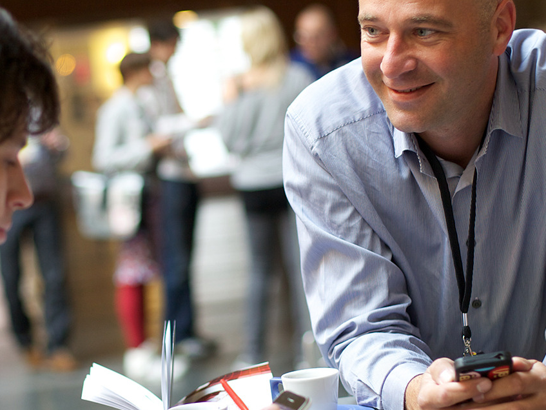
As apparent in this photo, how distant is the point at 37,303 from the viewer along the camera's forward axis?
28.3ft

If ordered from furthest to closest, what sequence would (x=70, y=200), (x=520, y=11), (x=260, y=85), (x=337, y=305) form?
(x=70, y=200) > (x=520, y=11) > (x=260, y=85) > (x=337, y=305)

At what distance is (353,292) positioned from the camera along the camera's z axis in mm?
1823

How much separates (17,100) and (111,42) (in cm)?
1312

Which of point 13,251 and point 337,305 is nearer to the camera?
point 337,305

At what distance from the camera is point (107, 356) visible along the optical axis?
6195mm

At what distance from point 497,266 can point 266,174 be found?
358 cm

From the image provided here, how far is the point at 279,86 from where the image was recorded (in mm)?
5467

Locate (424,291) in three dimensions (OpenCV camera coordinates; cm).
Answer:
(27, 16, 194)

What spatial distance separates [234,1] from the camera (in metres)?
13.5

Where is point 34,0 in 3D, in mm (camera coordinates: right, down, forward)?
(-2929, -2508, 13081)

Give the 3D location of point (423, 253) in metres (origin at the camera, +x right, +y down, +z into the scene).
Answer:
(0.27, 0.09, 1.92)

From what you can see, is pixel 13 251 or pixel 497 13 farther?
pixel 13 251

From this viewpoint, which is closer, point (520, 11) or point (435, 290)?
point (435, 290)

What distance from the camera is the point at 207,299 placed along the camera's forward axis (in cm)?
779

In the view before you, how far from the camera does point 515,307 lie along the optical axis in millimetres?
1950

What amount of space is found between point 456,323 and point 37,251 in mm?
4529

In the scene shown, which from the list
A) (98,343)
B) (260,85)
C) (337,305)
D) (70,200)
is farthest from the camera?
(70,200)

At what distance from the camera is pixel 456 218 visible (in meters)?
1.91

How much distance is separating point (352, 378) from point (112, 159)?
14.2 ft

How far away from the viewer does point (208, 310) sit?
23.9ft

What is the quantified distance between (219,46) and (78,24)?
2.33 meters

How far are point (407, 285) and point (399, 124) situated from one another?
0.29 meters
